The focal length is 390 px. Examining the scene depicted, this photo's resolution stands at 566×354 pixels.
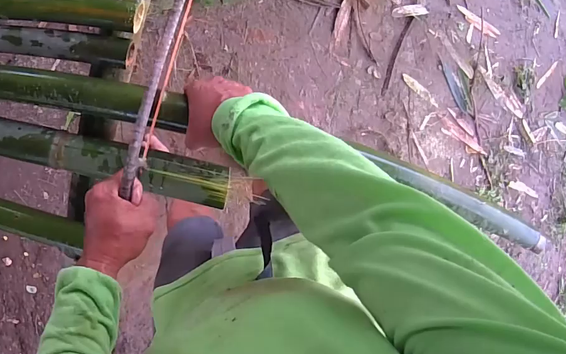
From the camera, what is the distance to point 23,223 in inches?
19.44

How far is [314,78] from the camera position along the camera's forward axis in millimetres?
1180

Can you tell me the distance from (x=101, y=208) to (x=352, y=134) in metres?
1.018

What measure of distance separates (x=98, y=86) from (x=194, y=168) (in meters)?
0.168

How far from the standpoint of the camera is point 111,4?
41.3 cm

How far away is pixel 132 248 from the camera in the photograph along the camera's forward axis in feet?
1.195

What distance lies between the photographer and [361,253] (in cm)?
26.8

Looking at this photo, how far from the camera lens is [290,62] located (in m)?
1.146

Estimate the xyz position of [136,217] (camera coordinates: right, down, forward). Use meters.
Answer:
(-0.146, 0.040, 0.365)

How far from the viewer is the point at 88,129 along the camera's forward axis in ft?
1.680

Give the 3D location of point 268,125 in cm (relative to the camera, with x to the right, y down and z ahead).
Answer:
(-1.4, -5.1, 39.1)

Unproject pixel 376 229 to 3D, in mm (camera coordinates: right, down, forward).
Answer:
(68, 35, 271)

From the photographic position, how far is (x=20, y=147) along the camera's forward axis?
0.446m

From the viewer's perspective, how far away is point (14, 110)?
3.242 ft
